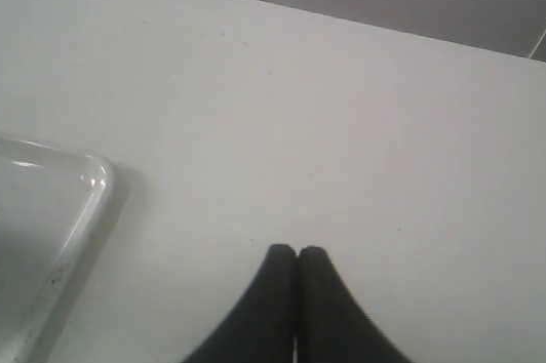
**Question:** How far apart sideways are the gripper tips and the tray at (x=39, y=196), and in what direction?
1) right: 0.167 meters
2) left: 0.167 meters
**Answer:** 2

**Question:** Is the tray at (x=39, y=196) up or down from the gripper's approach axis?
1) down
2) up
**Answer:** 1

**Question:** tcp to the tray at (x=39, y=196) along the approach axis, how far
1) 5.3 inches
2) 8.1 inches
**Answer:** 2

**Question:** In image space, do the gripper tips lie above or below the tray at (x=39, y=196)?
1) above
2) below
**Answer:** 2

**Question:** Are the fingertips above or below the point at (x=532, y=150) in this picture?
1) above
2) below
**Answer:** 2

